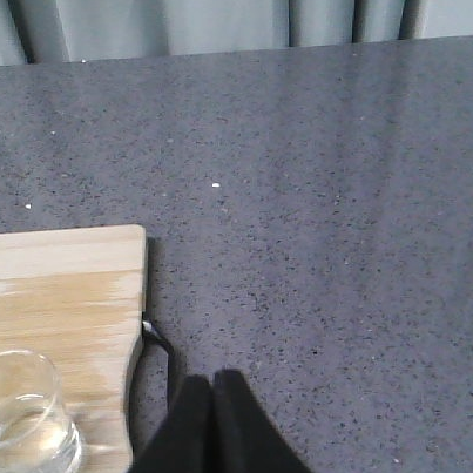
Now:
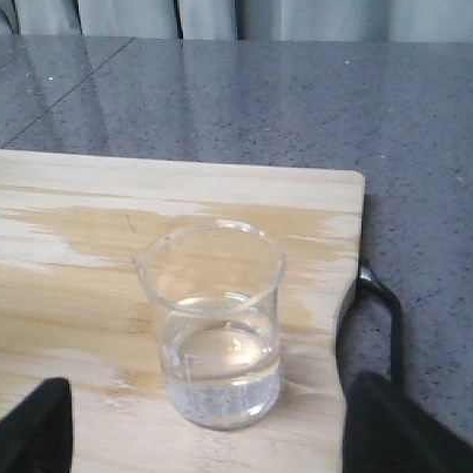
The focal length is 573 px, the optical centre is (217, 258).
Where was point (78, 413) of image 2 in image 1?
out of view
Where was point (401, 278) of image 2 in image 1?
[179, 319]
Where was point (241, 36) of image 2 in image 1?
[31, 59]
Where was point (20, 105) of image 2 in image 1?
out of view
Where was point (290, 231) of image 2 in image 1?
[86, 298]
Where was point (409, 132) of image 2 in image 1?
[185, 164]
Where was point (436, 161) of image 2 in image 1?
[206, 193]
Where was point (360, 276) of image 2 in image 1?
[145, 330]
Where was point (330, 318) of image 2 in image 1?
[120, 379]
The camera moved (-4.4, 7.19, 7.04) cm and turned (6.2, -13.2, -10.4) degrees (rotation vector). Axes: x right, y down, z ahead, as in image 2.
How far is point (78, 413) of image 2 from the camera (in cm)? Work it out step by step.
Same point in image 1: out of view, so can't triangulate
Depth by eye ≈ 21.5 cm
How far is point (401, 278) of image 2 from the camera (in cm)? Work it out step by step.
Same point in image 1: (179, 319)
Lens distortion: small
Corrected for the turn = (179, 319) rotated by (-6.2, 13.2, 10.4) degrees = (295, 388)
Shift in y = 388 - 278 = 110 px
Pixels from centre = 388 - 258 = 130 px
Depth = (focal length × move down - pixels from centre × move ahead) / shift = (573 × 7.19 - 130 × 7.04) / 110 = (4119.87 - 915.2) / 110 = 3204.67 / 110 = 29.1 cm
